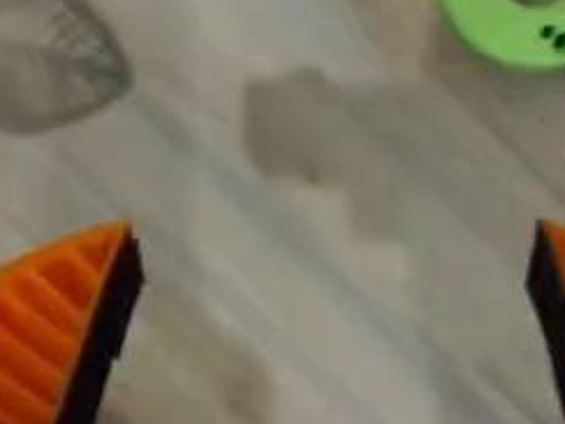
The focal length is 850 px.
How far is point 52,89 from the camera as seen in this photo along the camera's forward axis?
1.386ft

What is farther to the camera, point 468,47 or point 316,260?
point 316,260

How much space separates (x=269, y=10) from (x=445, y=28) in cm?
8.1

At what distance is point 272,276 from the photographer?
43.5cm

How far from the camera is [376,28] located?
1.277 ft

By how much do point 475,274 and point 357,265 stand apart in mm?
59

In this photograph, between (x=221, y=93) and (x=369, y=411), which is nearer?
(x=221, y=93)

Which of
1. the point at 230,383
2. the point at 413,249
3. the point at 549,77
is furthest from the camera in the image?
the point at 230,383

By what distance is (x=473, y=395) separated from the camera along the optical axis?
17.20 inches

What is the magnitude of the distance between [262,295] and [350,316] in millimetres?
47

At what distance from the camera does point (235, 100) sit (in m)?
0.410

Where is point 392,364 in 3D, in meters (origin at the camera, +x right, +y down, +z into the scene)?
(0.057, 0.080, 0.439)

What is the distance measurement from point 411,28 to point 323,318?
153 mm

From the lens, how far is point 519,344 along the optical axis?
425mm

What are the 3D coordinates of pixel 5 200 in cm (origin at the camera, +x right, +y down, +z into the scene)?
(-14.3, -0.6, 44.4)

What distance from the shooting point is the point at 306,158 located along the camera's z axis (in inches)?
16.26

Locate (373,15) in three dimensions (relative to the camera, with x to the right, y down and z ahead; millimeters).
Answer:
(42, -90, 387)

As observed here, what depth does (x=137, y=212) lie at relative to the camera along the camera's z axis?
435 mm

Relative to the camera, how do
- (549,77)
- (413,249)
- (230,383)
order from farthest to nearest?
(230,383) → (413,249) → (549,77)

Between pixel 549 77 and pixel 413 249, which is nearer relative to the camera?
pixel 549 77

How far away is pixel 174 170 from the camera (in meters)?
0.425

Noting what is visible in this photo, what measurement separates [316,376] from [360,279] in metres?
0.061
